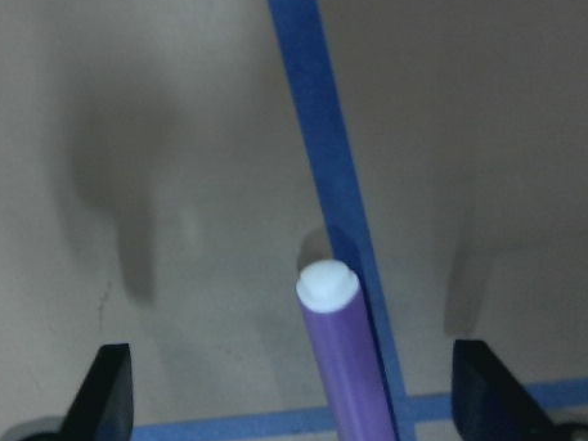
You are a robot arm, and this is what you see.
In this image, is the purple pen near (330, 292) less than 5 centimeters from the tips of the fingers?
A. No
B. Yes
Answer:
B.
